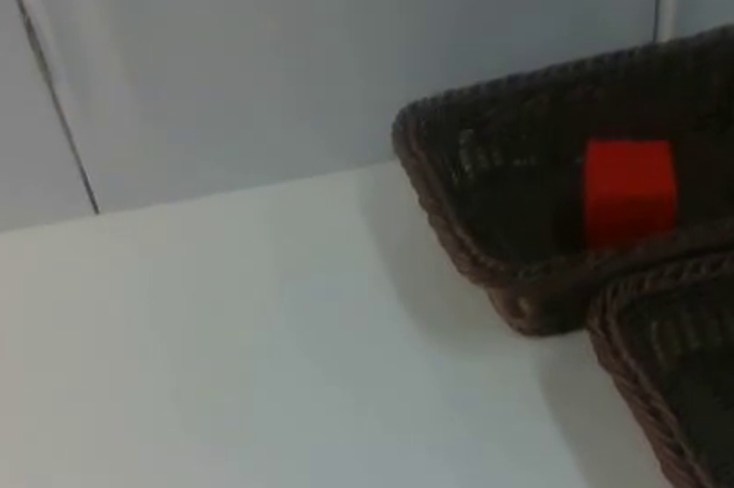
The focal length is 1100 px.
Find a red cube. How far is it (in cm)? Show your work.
Pixel: (630, 174)
Edges: (585, 194), (677, 194)
Size in pixels = 677 - 585 = 92 px
Real size ≈ 5.1 cm
Distance from the camera = focal length * real size / size in pixels = 1100 * 5.1 / 92 = 61.0 cm
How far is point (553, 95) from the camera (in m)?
0.709
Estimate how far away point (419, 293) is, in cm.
67.9
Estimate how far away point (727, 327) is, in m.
0.597
